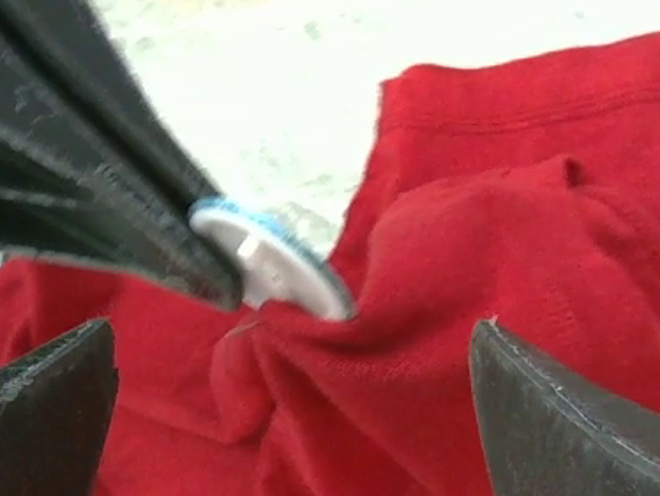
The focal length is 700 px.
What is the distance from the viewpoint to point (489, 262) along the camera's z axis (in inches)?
7.72

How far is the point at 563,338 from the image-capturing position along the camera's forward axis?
0.190m

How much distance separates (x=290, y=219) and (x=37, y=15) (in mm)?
208

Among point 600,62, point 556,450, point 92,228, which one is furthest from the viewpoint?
point 600,62

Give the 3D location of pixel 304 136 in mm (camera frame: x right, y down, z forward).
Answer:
(-13, -56, 351)

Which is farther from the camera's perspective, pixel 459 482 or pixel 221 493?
pixel 221 493

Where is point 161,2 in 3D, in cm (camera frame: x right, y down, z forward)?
(-11.3, -16.4, 46.1)

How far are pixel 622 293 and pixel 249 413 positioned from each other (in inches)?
5.89

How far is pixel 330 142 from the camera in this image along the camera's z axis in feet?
1.116

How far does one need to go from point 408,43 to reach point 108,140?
22.5 cm

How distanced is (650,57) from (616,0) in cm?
3.4

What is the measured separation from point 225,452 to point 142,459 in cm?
4.9

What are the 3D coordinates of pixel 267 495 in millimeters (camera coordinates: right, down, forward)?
(-25, 99, 277)

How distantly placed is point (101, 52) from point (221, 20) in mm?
295

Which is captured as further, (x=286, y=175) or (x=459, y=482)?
(x=286, y=175)

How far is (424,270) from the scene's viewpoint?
0.192 meters

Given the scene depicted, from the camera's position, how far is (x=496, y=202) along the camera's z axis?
0.198m

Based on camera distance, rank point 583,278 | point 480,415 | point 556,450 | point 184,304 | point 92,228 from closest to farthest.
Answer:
point 556,450
point 480,415
point 92,228
point 583,278
point 184,304

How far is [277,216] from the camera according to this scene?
34.1cm

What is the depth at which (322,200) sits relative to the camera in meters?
0.330

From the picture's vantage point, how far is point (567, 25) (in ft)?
0.973

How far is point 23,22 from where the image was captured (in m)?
0.133

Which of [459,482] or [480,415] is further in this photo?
[459,482]
